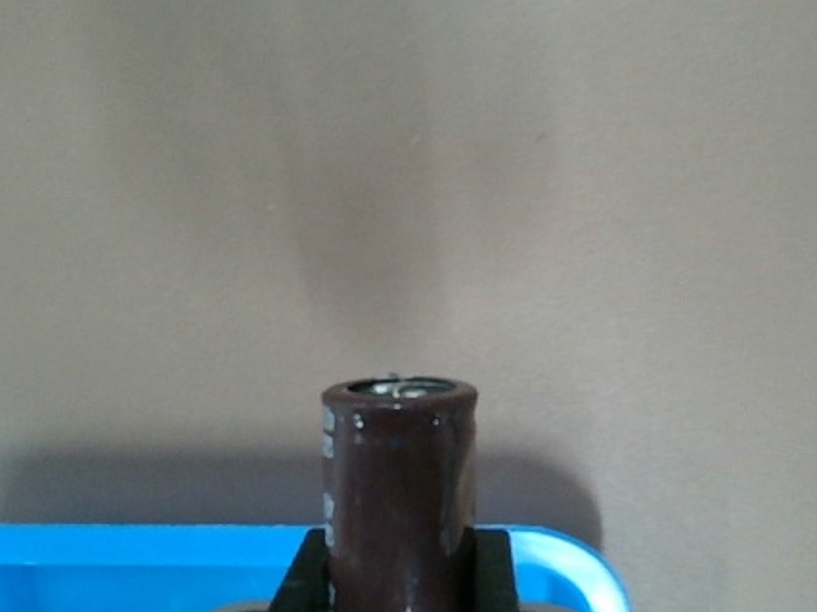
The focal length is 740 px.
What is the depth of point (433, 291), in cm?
24.7
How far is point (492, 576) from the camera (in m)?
0.14
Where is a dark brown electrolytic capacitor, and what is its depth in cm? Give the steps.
Position in the image: (400, 433)
Edges: (330, 553), (473, 553)
Span in pixels = 473 − 330 = 143 px
Actual span ≈ 2.6 cm
Distance from the camera = focal length × actual span ÷ span in pixels = 740 × 2.6 ÷ 143 = 13.5 cm
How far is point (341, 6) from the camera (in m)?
0.23
